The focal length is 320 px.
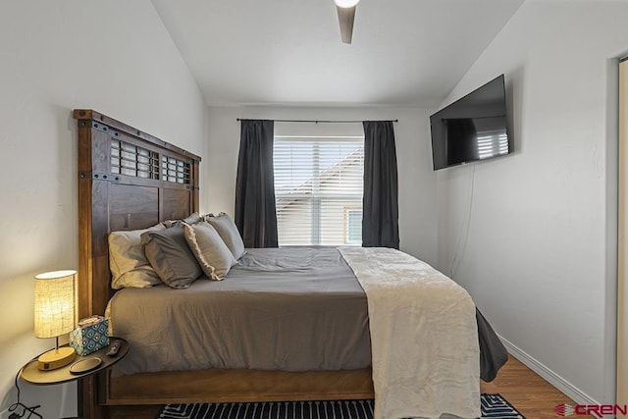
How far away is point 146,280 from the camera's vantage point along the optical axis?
1787 millimetres

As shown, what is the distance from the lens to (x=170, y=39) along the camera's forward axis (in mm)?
2779

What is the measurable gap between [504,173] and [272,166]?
2.47 m

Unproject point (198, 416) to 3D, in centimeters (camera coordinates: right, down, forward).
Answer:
(-66, 118, 180)

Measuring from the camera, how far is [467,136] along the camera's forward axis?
3.02m

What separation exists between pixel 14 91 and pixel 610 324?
316 centimetres

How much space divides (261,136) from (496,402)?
3356 mm

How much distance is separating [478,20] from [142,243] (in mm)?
3085

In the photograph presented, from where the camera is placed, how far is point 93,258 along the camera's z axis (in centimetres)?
167

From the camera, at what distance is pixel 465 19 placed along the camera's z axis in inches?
104

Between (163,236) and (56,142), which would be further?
(163,236)

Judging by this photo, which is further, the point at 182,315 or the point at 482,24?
the point at 482,24

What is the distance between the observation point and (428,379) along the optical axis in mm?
1661

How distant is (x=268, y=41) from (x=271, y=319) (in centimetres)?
243

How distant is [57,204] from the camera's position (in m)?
1.52

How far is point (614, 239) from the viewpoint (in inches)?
69.8

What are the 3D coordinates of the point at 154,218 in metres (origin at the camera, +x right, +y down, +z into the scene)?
(-1.21, 0.07, 2.40)

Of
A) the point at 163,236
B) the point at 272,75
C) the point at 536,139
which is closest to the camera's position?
the point at 163,236

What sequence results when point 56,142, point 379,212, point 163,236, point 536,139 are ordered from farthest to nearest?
point 379,212
point 536,139
point 163,236
point 56,142

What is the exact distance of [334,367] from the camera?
1.66m

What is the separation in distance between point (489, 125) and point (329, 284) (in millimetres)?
2011

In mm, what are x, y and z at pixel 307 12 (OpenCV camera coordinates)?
(-51, -1589, 2541)

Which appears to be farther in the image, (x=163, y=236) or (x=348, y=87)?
(x=348, y=87)
